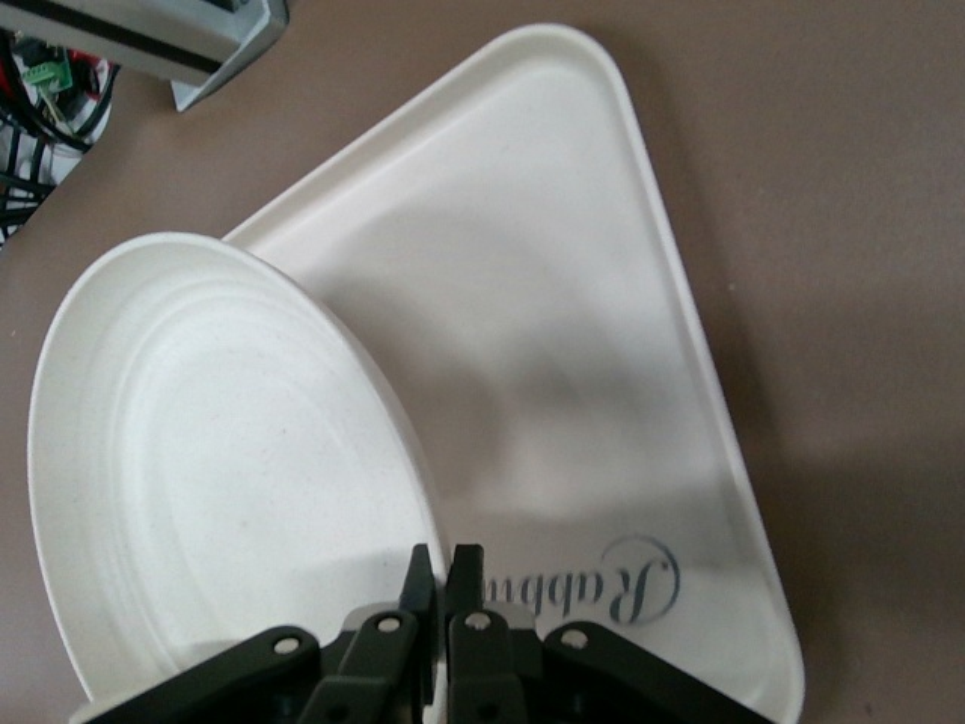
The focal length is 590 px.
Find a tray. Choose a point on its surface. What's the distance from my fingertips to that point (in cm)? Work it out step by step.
Where the fingertips would meet: at (447, 576), depth ≈ 16.4 cm
Tray: at (487, 240), depth ≈ 19.8 cm
Forward = object depth − fingertip depth = 19.8 − 16.4 = 3.4 cm
Right of the fingertips ≈ 1.1 cm
Down from the fingertips ≈ -10.2 cm
Distance = √(forward² + right² + down²) = √(3.4² + 1.1² + (-10.2)²) = 10.8 cm
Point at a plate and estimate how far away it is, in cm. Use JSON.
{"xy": [229, 481], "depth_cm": 21.3}
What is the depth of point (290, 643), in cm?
10.9
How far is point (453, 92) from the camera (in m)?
0.194
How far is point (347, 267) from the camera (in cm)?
23.6
